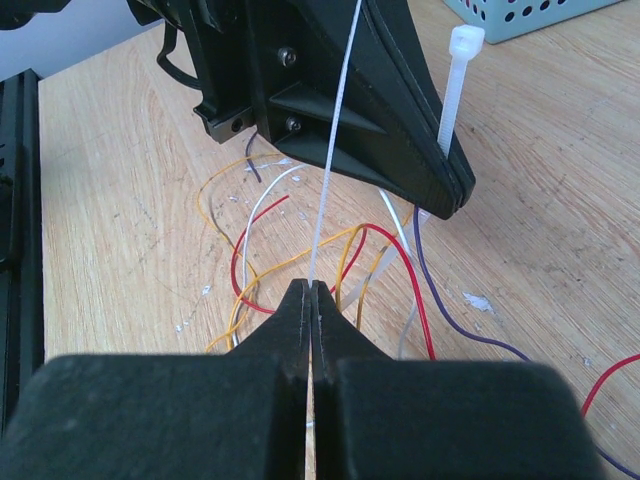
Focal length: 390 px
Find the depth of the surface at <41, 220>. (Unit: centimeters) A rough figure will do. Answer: 35 cm
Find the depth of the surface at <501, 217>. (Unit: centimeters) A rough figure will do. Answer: 24 cm
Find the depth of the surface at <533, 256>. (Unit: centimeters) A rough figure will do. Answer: 22 cm
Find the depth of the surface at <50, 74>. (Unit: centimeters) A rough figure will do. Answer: 59 cm
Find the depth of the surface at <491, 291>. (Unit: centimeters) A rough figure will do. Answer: 21 cm
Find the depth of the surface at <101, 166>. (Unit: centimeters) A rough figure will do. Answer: 38 cm
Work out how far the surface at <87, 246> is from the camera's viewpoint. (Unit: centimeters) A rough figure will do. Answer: 31 cm
